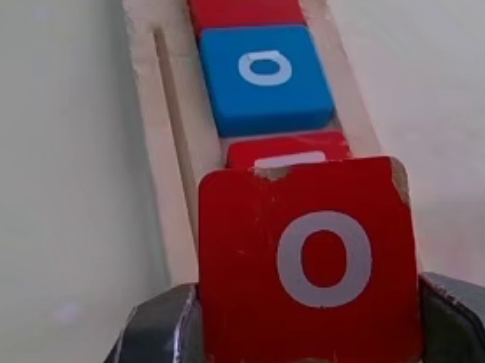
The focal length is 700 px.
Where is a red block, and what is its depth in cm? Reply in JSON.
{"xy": [306, 244], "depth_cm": 9.9}
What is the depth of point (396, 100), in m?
0.202
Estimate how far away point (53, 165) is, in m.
0.178
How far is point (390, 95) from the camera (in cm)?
20.3
